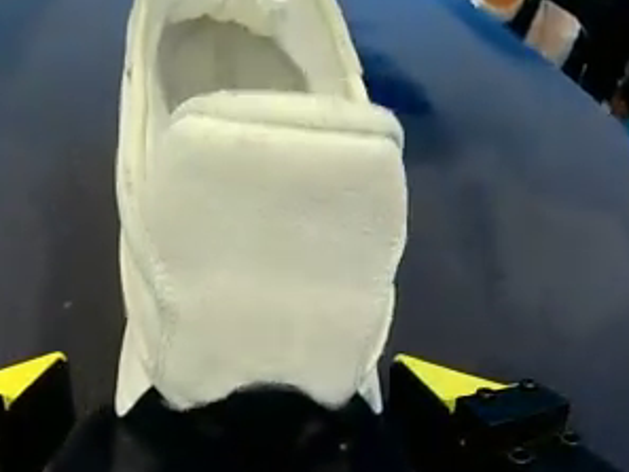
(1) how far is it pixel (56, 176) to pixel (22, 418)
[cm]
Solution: Roughly 17.8 cm.
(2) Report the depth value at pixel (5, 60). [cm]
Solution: Roughly 29.0 cm.
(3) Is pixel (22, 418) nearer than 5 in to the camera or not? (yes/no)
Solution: Yes.
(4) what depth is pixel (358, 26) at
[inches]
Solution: Roughly 15.0 in.
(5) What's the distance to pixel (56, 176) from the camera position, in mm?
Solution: Roughly 211 mm.
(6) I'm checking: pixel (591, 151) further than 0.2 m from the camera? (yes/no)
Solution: Yes.
